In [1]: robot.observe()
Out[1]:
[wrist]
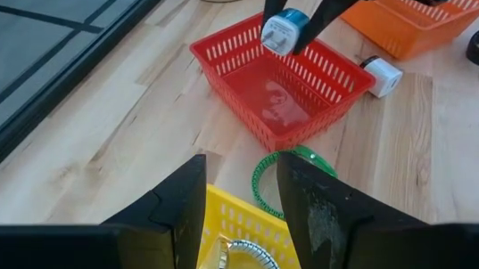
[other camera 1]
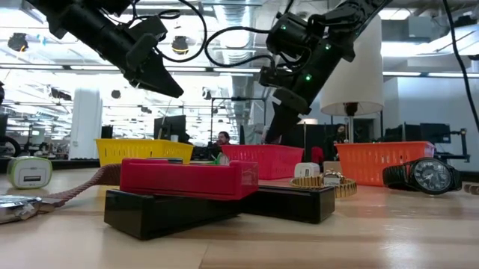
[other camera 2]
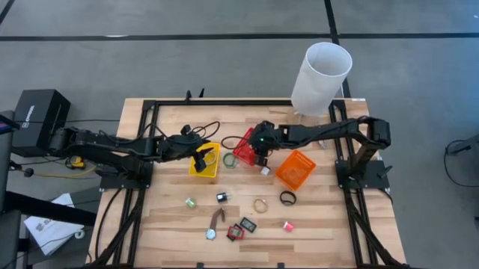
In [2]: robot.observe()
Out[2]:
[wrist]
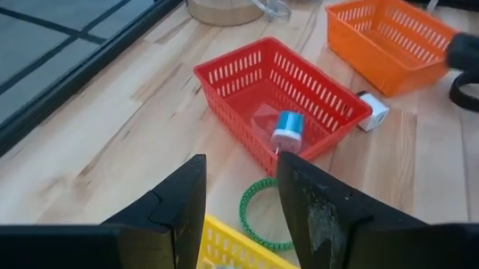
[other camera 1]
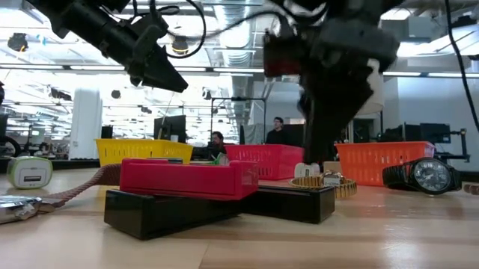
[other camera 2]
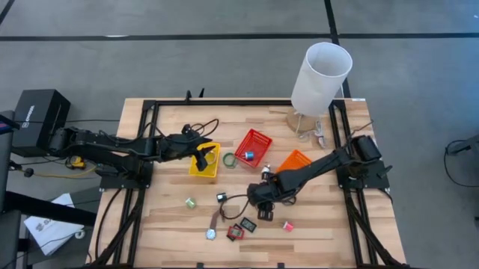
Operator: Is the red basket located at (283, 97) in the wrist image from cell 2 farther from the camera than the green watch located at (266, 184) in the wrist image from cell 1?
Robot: yep
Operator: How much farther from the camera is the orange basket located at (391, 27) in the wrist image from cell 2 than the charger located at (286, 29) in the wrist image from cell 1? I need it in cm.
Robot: 18.1
